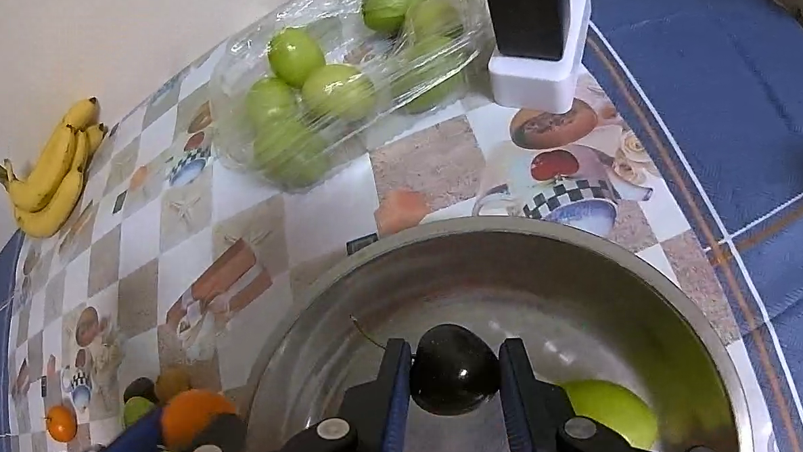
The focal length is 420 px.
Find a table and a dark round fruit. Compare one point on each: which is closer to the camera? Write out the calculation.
Table: at (756, 83), depth ≈ 20.8 cm
Dark round fruit: at (456, 379), depth ≈ 11.4 cm
Comparison: 11.4 < 20.8
Closer to the camera: dark round fruit
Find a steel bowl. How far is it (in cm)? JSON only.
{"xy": [689, 321], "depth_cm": 14.7}
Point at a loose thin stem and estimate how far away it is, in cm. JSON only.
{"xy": [364, 332], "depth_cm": 20.8}
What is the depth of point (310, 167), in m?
0.245
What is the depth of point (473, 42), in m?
0.221
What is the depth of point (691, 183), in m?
0.199
